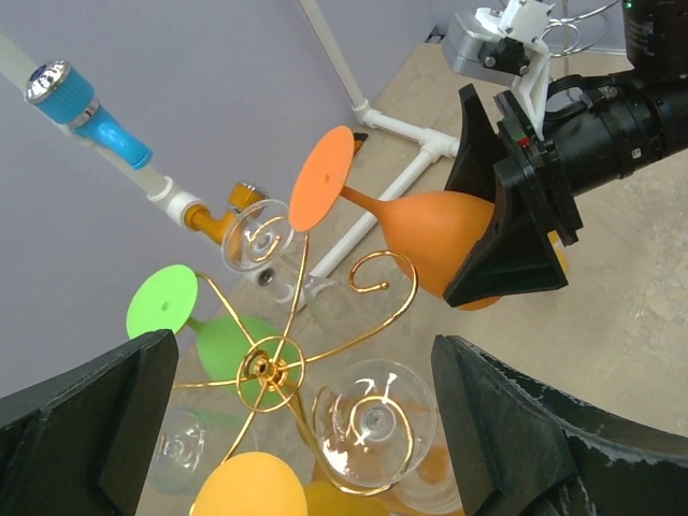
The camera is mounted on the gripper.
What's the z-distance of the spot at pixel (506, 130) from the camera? 28.2 cm.
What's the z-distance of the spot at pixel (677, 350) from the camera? 52.3 cm.
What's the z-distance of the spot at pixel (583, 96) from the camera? 28.8 cm.
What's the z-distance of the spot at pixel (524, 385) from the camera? 9.9 cm.
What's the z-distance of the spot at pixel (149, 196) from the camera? 49.4 cm.
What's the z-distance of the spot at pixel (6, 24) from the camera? 48.4 cm.
